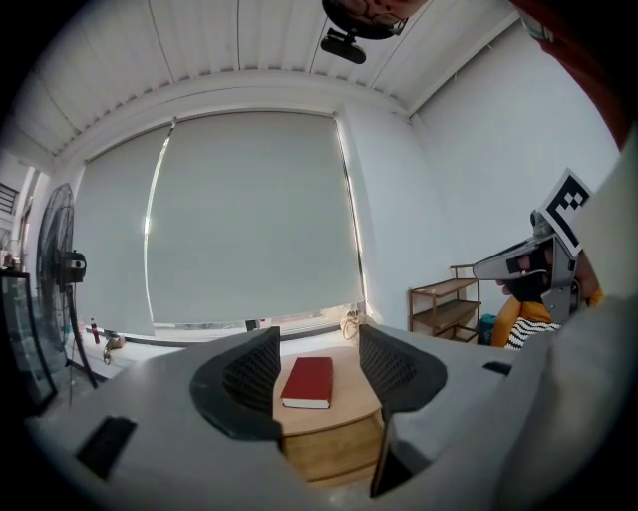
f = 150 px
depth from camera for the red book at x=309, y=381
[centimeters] 49.0 cm
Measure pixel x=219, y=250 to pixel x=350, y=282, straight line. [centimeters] 102.7 cm
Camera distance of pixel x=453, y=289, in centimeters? 84.3 cm
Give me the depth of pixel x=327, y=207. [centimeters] 121.3 cm
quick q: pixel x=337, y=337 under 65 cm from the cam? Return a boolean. false
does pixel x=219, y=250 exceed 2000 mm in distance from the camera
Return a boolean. false
